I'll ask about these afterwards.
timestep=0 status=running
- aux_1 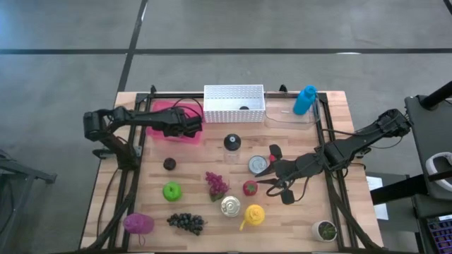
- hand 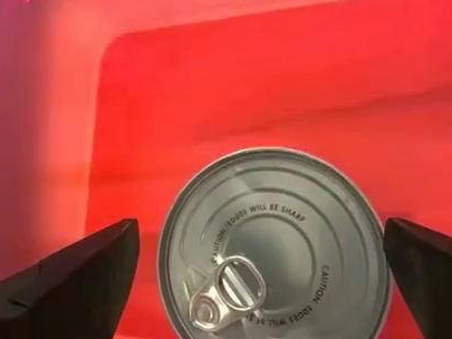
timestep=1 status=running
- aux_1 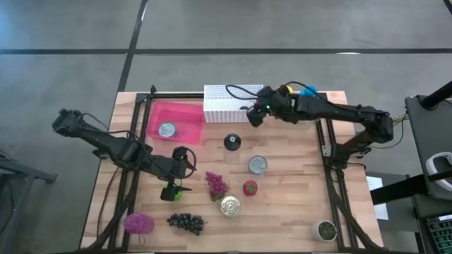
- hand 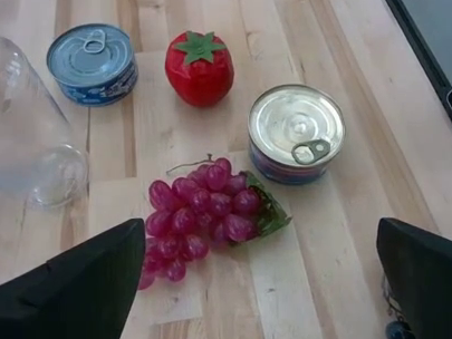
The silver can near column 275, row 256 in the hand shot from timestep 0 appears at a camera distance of 12.3 centimeters.
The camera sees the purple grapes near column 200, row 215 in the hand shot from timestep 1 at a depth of 27.4 centimeters.
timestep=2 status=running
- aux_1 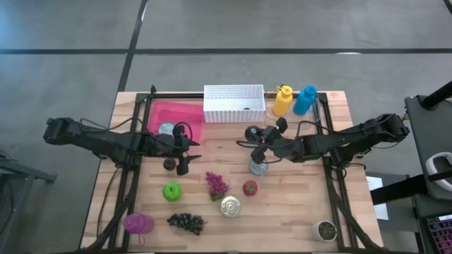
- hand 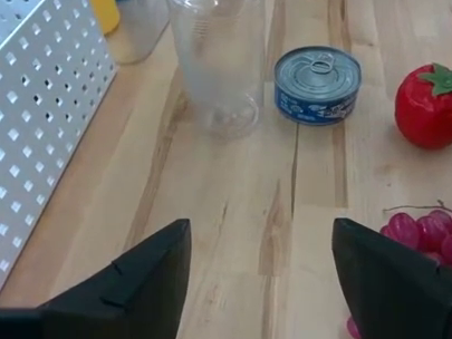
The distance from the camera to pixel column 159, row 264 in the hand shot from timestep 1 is 26.0 centimeters.
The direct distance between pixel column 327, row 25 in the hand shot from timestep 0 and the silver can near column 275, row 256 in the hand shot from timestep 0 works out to 11.3 centimeters.
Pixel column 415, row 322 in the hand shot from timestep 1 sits 8.9 centimeters from the camera.
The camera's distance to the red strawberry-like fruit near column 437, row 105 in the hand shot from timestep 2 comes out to 27.9 centimeters.
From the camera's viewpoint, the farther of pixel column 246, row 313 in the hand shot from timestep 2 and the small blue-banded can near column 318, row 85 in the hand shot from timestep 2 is the small blue-banded can near column 318, row 85 in the hand shot from timestep 2.
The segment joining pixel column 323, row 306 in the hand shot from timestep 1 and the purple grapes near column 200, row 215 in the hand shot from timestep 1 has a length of 12.0 centimeters.
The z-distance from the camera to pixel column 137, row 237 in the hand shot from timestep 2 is 29.4 centimeters.
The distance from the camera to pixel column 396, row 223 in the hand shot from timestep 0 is 10.2 centimeters.
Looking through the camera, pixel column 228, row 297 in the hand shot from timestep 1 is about 28.4 centimeters away.
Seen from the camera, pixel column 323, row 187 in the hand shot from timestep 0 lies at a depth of 12.1 centimeters.
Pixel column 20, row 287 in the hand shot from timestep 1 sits 6.4 centimeters from the camera.
